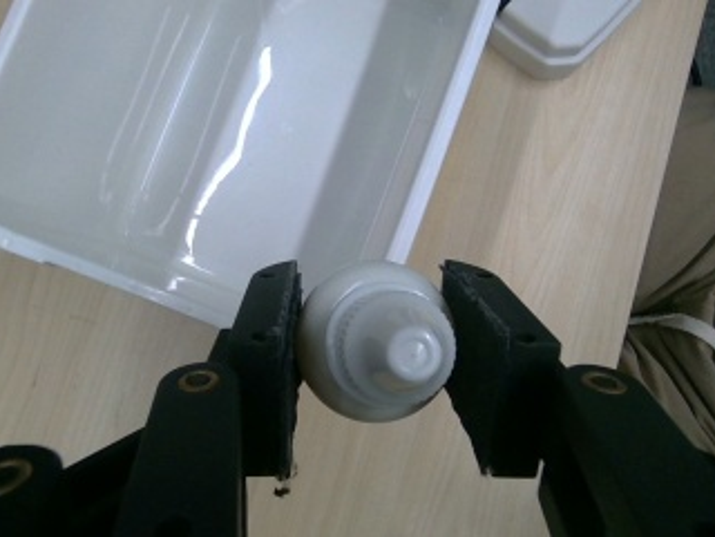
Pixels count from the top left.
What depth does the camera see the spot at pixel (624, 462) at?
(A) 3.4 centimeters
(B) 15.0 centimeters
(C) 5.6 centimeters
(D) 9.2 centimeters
(C)
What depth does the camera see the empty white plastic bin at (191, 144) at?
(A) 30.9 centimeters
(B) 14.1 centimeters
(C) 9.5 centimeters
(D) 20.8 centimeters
(A)
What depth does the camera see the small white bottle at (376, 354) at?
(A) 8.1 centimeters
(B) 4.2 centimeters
(A)
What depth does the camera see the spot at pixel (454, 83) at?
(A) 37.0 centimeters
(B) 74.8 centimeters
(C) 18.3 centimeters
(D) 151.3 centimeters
(C)
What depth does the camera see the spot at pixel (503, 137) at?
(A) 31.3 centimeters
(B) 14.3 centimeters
(A)
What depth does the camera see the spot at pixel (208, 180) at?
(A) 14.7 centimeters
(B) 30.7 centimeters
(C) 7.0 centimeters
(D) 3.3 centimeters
(B)
